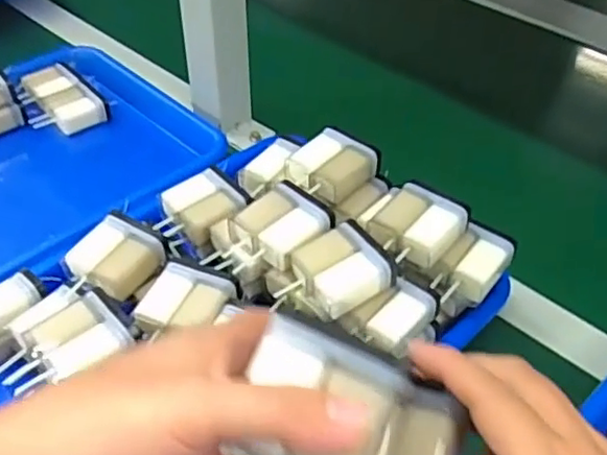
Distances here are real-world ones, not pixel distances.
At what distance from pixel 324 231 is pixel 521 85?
0.814 metres

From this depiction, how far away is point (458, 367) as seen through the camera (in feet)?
0.799

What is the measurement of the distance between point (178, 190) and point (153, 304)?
10.0 centimetres

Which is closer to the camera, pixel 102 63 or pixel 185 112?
pixel 185 112

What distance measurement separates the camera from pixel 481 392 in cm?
23.3

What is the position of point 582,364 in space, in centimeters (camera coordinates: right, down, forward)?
(18.8, 9.3, 43.0)

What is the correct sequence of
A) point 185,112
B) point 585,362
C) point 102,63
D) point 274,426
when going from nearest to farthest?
point 274,426 < point 585,362 < point 185,112 < point 102,63

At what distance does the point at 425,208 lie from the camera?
41.0cm

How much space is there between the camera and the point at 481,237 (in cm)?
42.3

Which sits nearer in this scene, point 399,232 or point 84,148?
point 399,232

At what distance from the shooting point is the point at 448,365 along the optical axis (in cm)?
24.5

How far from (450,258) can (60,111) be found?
39.5 centimetres

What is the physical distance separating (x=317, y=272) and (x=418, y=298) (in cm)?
6.4

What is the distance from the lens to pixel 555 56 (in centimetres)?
102.4

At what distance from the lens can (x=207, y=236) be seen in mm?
437

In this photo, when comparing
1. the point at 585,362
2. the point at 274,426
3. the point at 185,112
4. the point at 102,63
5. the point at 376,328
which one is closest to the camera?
the point at 274,426

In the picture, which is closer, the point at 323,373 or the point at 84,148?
the point at 323,373

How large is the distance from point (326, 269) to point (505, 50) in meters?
0.866

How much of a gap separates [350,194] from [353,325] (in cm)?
10.4

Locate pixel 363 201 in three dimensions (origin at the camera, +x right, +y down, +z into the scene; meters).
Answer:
(0.042, -0.018, 0.449)

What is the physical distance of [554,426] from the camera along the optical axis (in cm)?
22.3

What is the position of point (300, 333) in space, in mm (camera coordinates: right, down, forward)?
(-1, 35, 212)

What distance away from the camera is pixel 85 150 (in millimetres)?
613
